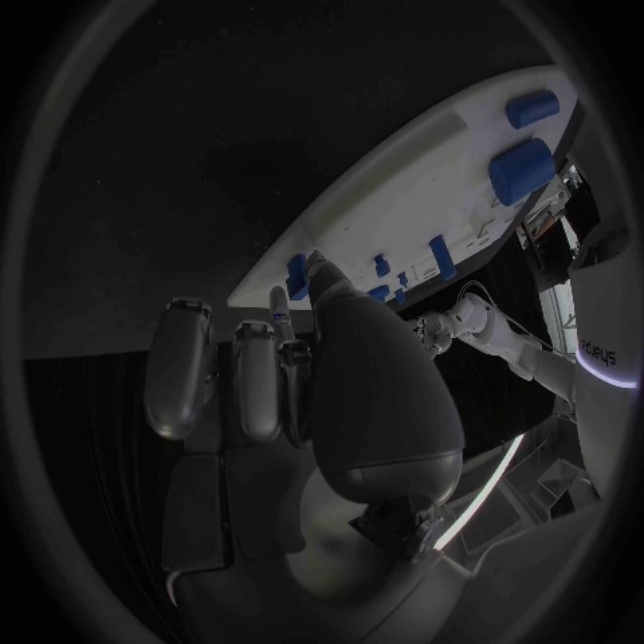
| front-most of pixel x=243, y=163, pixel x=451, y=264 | Pixel x=243, y=163 |
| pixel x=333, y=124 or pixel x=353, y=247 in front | Pixel x=333, y=124 |
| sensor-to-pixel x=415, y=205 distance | 4.1 inches |
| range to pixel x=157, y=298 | 4.9 inches |
